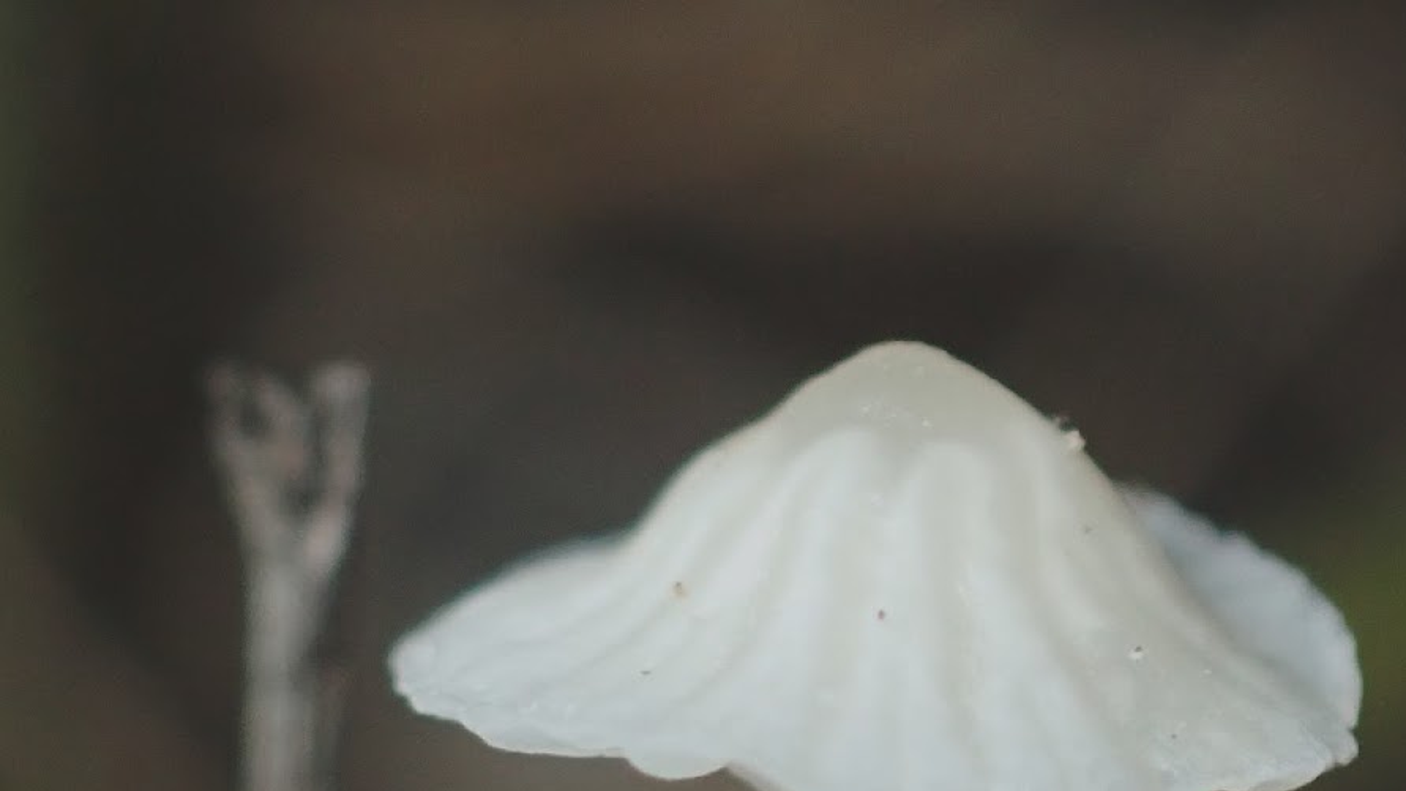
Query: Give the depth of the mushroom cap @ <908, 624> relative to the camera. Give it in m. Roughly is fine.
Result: approx. 0.04 m
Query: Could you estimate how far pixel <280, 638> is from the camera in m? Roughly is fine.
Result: approx. 0.05 m
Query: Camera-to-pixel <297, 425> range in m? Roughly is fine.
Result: approx. 0.05 m
